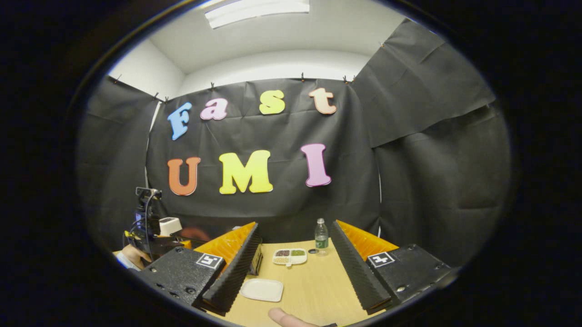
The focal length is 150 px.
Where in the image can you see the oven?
(256, 260)

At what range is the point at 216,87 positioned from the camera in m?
1.03

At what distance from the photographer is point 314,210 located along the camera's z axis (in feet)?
2.87

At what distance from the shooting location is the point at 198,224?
0.78 metres

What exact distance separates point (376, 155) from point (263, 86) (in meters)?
1.10

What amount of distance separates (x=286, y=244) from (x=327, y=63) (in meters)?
1.93

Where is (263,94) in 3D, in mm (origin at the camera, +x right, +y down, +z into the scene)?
(-232, -674, 1054)

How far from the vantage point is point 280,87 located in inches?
42.32

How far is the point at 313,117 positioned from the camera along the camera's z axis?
1.01m

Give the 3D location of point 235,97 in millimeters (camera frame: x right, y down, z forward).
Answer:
(-469, -651, 1026)

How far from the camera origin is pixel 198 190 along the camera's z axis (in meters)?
0.85

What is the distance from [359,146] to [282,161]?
21.84 inches

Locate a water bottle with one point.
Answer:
[321,236]

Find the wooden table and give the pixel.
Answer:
[309, 290]

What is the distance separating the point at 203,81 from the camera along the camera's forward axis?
1.03m

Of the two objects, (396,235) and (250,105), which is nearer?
(396,235)

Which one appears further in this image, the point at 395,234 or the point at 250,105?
the point at 250,105

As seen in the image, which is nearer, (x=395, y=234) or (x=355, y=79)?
(x=395, y=234)

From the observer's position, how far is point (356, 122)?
992mm

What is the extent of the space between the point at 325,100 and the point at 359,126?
1.202 ft

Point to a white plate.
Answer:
[262,289]
